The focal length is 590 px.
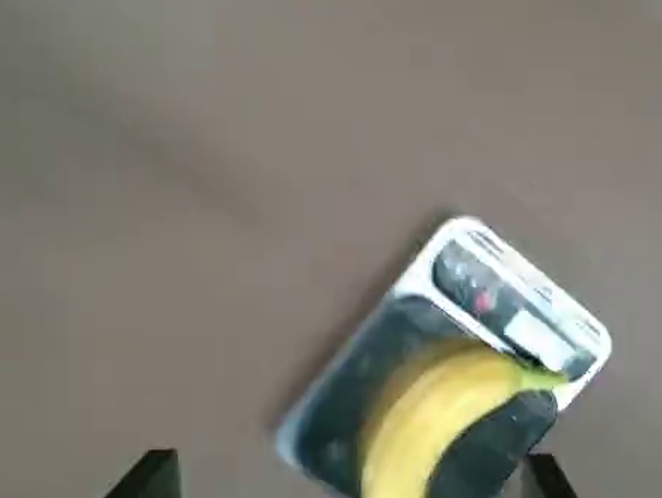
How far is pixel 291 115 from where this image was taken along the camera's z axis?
0.373 meters

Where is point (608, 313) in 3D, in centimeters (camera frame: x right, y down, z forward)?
(19.5, 4.5, 39.2)

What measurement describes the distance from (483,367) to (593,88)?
194mm

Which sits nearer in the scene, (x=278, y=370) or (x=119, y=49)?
(x=119, y=49)

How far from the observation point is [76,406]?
1.335 feet

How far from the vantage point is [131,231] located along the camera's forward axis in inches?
15.22

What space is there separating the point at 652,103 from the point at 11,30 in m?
0.400

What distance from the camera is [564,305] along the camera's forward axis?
1.186 feet

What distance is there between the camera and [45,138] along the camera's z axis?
0.377 metres

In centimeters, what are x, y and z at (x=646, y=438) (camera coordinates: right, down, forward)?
(23.4, 14.1, 40.8)

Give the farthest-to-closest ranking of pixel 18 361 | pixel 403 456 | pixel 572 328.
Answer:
pixel 18 361
pixel 572 328
pixel 403 456

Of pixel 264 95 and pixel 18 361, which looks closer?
pixel 264 95

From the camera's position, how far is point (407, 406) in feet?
1.111

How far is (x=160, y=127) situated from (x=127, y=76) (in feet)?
0.115

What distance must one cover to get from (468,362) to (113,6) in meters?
0.298

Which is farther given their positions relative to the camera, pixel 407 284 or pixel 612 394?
pixel 612 394

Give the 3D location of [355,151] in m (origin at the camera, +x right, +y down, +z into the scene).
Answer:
(0.016, -0.062, 0.377)

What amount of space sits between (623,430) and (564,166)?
20.0 cm

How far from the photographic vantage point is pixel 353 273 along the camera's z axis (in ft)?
1.280

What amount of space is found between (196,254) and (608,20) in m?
0.303

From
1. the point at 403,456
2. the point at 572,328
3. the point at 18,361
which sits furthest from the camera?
the point at 18,361

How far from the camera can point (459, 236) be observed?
0.366 meters

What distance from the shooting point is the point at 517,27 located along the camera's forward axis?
14.29 inches
